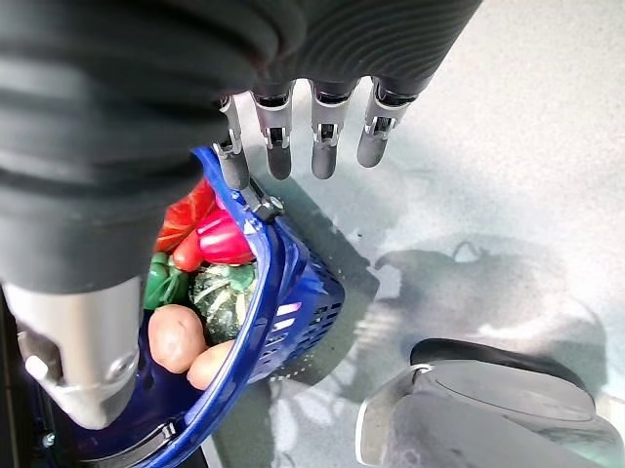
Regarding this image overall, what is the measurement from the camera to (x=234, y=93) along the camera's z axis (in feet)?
0.199

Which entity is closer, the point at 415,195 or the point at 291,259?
the point at 291,259

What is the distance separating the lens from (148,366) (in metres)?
0.423

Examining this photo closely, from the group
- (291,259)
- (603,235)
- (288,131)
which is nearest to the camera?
(288,131)

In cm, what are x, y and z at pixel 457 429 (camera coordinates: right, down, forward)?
(7.9, 8.9, 15.2)

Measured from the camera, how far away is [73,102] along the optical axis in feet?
0.122

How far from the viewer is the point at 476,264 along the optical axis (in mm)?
495

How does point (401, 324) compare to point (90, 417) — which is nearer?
point (90, 417)

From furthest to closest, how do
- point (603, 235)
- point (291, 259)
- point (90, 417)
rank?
1. point (603, 235)
2. point (291, 259)
3. point (90, 417)

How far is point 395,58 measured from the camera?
8.3 centimetres

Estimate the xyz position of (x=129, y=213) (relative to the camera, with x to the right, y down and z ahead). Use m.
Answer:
(-0.026, -0.006, 0.048)

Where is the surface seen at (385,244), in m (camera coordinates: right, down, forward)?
(0.157, -0.008, 0.548)

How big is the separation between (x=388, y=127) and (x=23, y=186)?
14.5 centimetres

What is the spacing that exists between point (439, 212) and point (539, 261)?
0.525ft

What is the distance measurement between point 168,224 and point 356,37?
0.439 m

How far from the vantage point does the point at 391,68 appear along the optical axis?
0.291 ft

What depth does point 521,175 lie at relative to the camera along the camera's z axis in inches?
19.49

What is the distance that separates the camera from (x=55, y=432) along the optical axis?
278mm

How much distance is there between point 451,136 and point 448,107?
0.183 feet

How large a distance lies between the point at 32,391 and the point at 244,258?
0.865 feet

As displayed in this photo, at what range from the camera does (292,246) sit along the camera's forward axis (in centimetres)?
25.2

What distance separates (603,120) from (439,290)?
1.190 feet

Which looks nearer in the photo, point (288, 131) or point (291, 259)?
point (288, 131)
